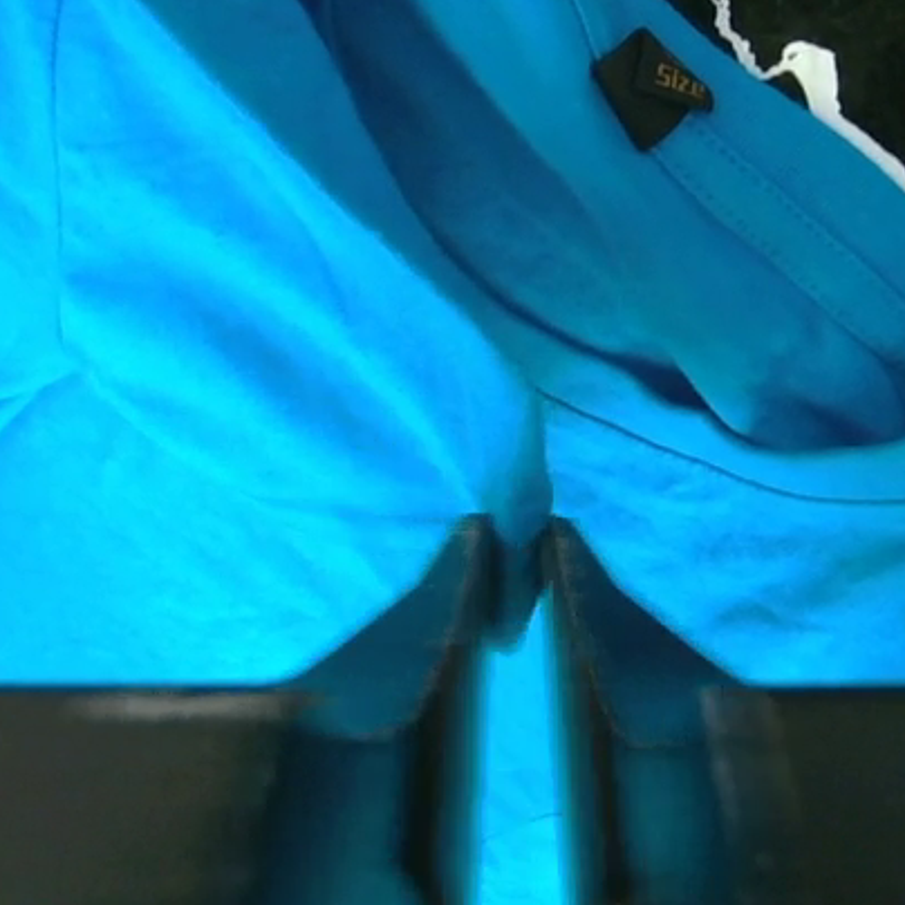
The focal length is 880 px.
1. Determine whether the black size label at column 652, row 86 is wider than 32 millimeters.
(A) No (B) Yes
A
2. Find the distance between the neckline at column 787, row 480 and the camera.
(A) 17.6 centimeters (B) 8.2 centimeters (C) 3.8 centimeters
A
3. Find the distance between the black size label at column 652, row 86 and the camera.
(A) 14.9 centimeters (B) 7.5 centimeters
A
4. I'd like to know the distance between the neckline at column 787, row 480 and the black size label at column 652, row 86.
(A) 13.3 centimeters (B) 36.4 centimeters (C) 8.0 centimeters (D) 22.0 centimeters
C
